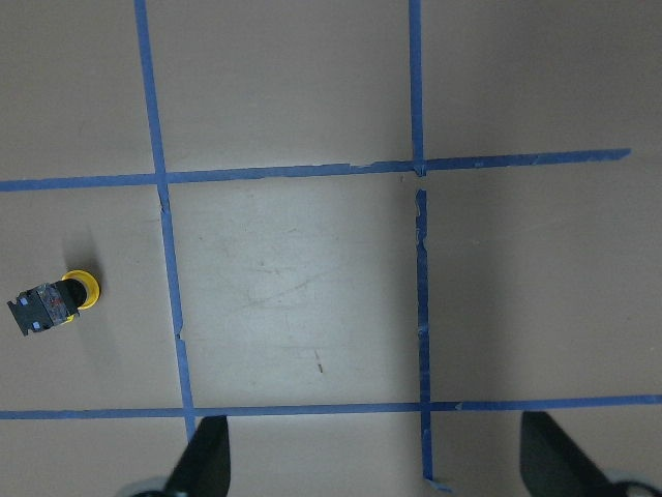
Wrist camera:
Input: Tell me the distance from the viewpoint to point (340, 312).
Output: The camera is 46.6 cm from point (340, 312).
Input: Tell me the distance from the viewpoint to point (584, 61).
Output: The camera is 40.6 cm from point (584, 61).
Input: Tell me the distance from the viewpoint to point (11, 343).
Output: The camera is 48.9 cm from point (11, 343).
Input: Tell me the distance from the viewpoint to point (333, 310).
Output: The camera is 46.6 cm from point (333, 310).
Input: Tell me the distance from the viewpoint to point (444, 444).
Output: The camera is 49.4 cm from point (444, 444).
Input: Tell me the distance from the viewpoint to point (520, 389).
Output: The camera is 47.7 cm from point (520, 389).
